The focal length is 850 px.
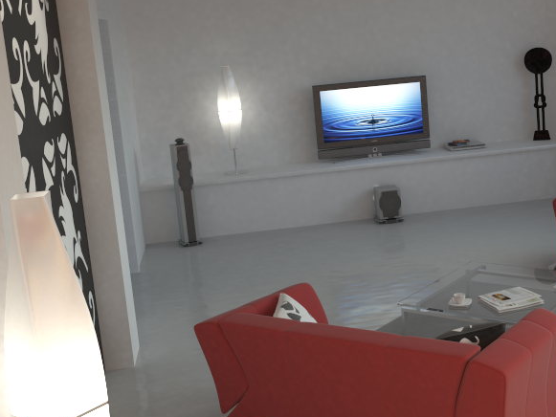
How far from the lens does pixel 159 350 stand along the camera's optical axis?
6.35 metres

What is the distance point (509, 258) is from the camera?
7.70 m

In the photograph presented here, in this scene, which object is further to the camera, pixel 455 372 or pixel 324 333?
pixel 324 333

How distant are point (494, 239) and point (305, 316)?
4.06 m

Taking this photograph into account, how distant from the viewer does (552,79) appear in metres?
10.3

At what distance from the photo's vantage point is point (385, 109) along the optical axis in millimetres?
9953

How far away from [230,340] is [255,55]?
5.93m

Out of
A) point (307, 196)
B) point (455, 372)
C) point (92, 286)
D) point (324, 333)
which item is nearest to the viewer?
point (455, 372)

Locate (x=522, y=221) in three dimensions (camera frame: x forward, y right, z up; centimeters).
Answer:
(899, 263, -14)

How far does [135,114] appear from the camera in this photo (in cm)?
991

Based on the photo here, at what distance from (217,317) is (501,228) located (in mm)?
4911

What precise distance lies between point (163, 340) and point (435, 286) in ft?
6.88

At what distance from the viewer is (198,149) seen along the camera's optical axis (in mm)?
10128

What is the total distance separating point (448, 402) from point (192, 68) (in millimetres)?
6785

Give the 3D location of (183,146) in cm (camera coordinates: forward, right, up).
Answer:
(918, -101, 67)

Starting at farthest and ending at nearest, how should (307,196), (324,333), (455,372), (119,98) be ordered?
(307,196) > (119,98) > (324,333) > (455,372)

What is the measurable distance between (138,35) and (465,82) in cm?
395

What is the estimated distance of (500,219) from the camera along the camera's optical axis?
916 cm

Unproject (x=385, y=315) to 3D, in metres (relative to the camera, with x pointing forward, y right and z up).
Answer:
(6.58, 0.83, -0.82)

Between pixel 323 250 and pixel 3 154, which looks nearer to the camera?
pixel 3 154

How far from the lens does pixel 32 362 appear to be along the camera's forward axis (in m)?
2.76

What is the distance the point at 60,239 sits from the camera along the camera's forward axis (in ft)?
9.09

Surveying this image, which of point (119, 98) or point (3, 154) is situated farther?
point (119, 98)
